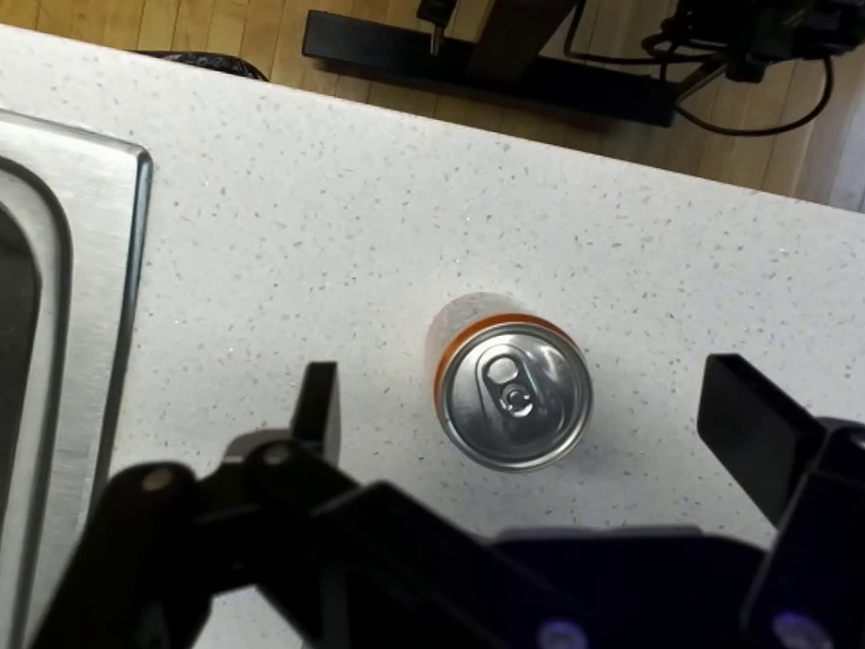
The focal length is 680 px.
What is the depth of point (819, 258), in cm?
32.9
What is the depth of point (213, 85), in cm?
32.3
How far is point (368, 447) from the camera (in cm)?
34.1
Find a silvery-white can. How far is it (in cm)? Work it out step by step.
Location: (504, 361)
Edges: (434, 397), (584, 362)
Size in the image = √((584 - 434)² + (397 - 362)²) = 154 px
Physical size ≈ 5.4 cm
Distance = focal length × physical size / size in the image = 680 × 5.4 / 154 = 23.8 cm
